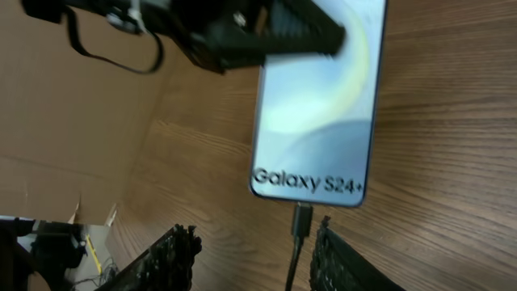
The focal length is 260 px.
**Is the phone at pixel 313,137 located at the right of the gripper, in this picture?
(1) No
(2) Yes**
(2)

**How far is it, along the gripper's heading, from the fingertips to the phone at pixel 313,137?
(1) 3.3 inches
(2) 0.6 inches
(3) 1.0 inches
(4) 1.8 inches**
(1)

